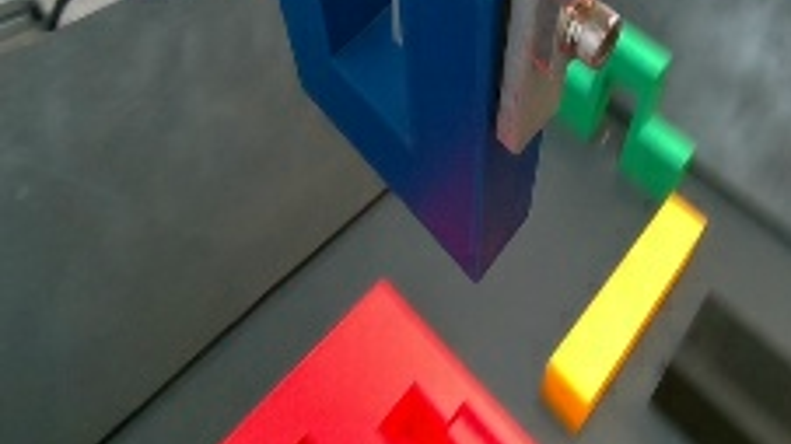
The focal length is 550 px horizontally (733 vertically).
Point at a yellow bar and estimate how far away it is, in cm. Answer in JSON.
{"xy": [593, 354], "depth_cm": 41.7}
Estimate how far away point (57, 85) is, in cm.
37.5
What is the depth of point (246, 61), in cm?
45.7
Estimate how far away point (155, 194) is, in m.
0.41
